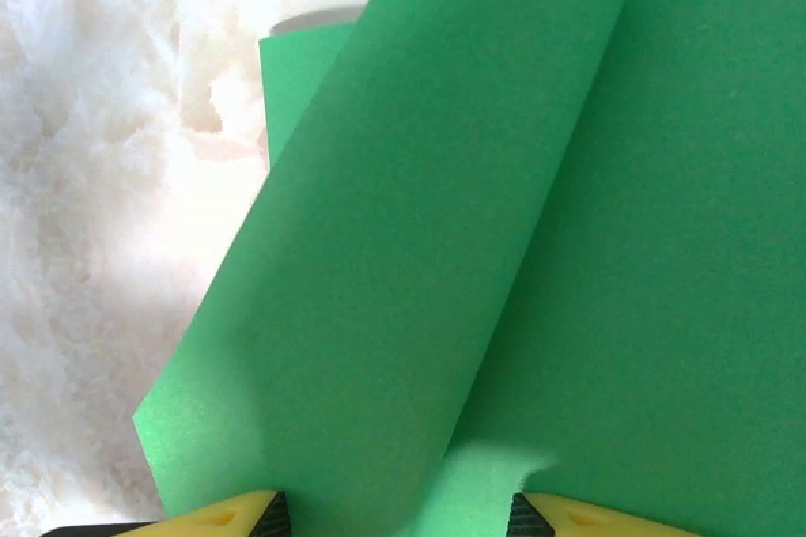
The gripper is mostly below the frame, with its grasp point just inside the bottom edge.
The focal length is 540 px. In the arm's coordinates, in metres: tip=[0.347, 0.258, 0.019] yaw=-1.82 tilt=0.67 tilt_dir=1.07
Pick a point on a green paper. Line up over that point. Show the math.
Green paper: at (317, 377)
Going straight down, the gripper lands at: (404, 516)
Gap right in the picture ≈ -0.009 m
Gap up in the picture ≈ 0.028 m
Picture right, in the arm's axes = (cos(yaw), sin(yaw)) = (cos(-1.82), sin(-1.82)) = (-0.247, -0.969)
Picture up, in the arm's axes = (-sin(yaw), cos(yaw)) = (0.969, -0.247)
Move = gap right · picture right + gap up · picture up = -0.009 · (-0.247, -0.969) + 0.028 · (0.969, -0.247) = (0.029, 0.002) m
Goal = tip + move = (0.347, 0.258) + (0.029, 0.002) = (0.376, 0.260) m
Length of the move = √(0.029² + 0.002²) = 0.029 m
Already lined up (within 0.02 m)? 0.029 ≥ 0.02, so no
